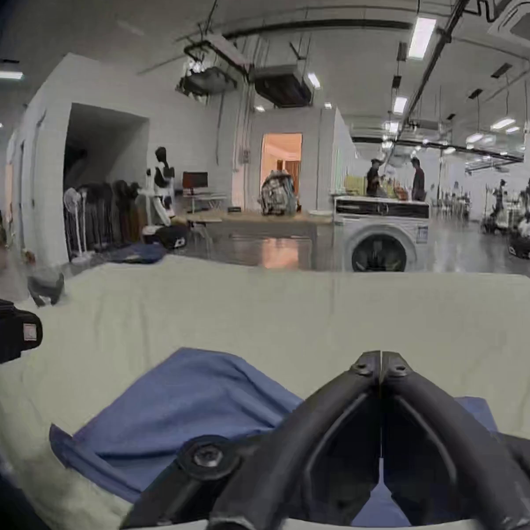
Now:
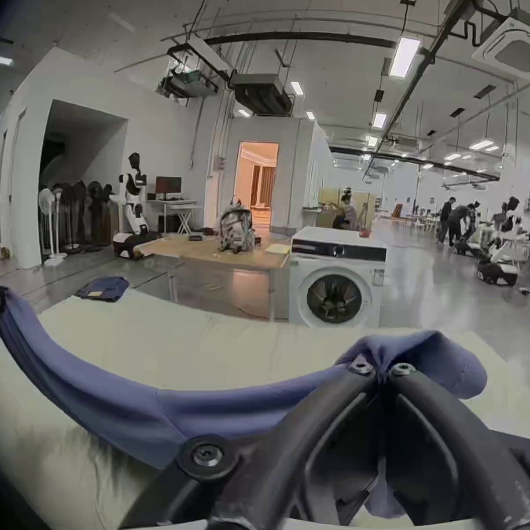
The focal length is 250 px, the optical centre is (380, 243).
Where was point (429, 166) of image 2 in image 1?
[451, 150]
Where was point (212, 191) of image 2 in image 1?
[239, 185]
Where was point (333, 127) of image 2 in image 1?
[353, 117]
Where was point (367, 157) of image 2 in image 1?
[389, 145]
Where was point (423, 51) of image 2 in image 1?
[439, 30]
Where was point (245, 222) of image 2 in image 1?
[288, 187]
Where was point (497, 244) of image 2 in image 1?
[526, 218]
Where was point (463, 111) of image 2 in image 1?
[481, 92]
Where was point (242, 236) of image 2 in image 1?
[285, 199]
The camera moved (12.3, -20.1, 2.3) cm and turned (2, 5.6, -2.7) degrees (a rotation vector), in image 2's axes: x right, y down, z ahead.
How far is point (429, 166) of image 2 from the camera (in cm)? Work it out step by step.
Same point in image 1: (451, 150)
Lens distortion: too large to triangulate
Depth ≈ 738.9 cm
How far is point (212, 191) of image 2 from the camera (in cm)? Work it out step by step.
Same point in image 1: (239, 185)
Lens distortion: too large to triangulate
Depth ≈ 528.7 cm
